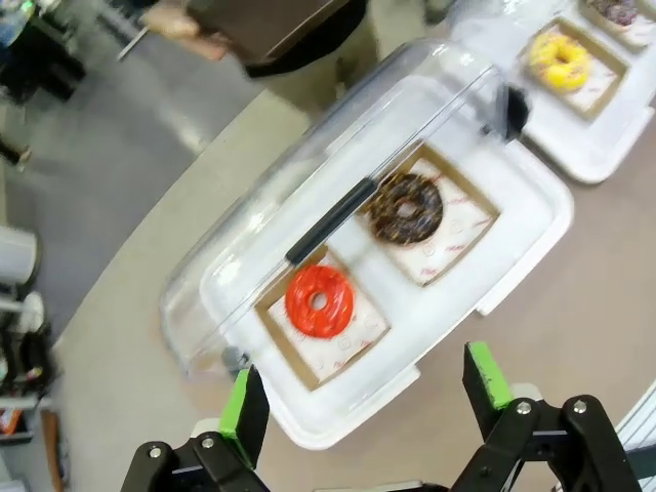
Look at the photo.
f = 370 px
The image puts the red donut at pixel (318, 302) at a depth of 45.5cm.
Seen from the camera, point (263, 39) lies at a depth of 40.0cm.
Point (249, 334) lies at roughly 47.6cm from the camera.
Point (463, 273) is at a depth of 42.4cm.
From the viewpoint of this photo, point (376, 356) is 43.5cm away.
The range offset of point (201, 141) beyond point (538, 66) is 132.6cm.
